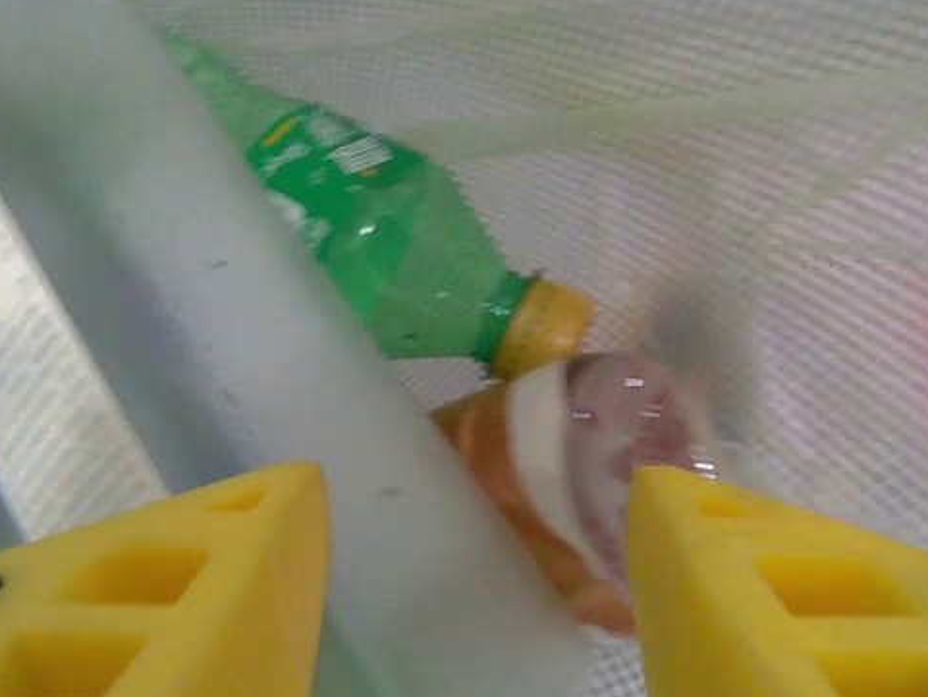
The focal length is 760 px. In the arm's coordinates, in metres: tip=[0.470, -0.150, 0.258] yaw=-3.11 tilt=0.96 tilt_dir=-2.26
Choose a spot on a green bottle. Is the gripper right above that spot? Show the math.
Green bottle: at (379, 242)
Spot straight below the gripper: (339, 475)
Error right in the image ≈ 0.038 m
Error up in the image ≈ 0.048 m
Image right, in the arm's axes = (cos(yaw), sin(yaw)) = (cos(-3.11), sin(-3.11)) = (-1.000, -0.032)
Image up, in the arm's axes = (-sin(yaw), cos(yaw)) = (0.032, -1.000)
Move = error right * image right + error up * image up = 0.038 * (-1.000, -0.032) + 0.048 * (0.032, -1.000) = (-0.036, -0.049) m
Goal = tip + move = (0.470, -0.150) + (-0.036, -0.049) = (0.434, -0.199) m
Distance to move = sqrt((-0.036)^2 + (-0.049)^2) = 0.061 m
Lined up (within 0.02 m)? 0.061 >= 0.02, so no
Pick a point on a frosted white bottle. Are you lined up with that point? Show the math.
Frosted white bottle: at (207, 367)
Spot straight below the gripper: (339, 475)
Error right in the image ≈ -0.015 m
Error up in the image ≈ 0.016 m
Image right, in the arm's axes = (cos(yaw), sin(yaw)) = (cos(-3.11), sin(-3.11)) = (-1.000, -0.032)
Image up, in the arm's axes = (-sin(yaw), cos(yaw)) = (0.032, -1.000)
Move = error right * image right + error up * image up = -0.015 * (-1.000, -0.032) + 0.016 * (0.032, -1.000) = (0.016, -0.016) m
Goal = tip + move = (0.470, -0.150) + (0.016, -0.016) = (0.486, -0.166) m
Distance to move = sqrt(0.016^2 + (-0.016)^2) = 0.023 m
Lined up (within 0.02 m)? 0.023 >= 0.02, so no
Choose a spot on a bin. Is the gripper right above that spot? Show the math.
Bin: at (726, 97)
Spot straight below the gripper: (339, 475)
Error right in the image ≈ 0.072 m
Error up in the image ≈ 0.074 m
Image right, in the arm's axes = (cos(yaw), sin(yaw)) = (cos(-3.11), sin(-3.11)) = (-1.000, -0.032)
Image up, in the arm's axes = (-sin(yaw), cos(yaw)) = (0.032, -1.000)
Move = error right * image right + error up * image up = 0.072 * (-1.000, -0.032) + 0.074 * (0.032, -1.000) = (-0.070, -0.076) m
Goal = tip + move = (0.470, -0.150) + (-0.070, -0.076) = (0.400, -0.226) m
Distance to move = sqrt((-0.070)^2 + (-0.076)^2) = 0.103 m
Lined up (within 0.02 m)? 0.103 >= 0.02, so no
